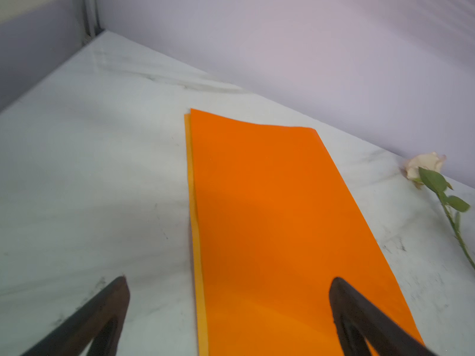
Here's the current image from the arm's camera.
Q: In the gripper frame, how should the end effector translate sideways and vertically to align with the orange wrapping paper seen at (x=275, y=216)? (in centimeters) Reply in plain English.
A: In gripper coordinates, pointing the fingers straight at the orange wrapping paper seen at (x=275, y=216) calls for a shift of 6.6 cm right and 9.0 cm down.
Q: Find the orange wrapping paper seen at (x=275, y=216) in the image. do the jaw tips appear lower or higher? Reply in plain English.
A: The jaw tips are lower in the image.
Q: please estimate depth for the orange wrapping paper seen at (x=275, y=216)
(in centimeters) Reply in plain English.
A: The distance from the camera to the orange wrapping paper seen at (x=275, y=216) comes out to 28.7 cm.
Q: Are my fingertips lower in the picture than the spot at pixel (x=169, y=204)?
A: Yes.
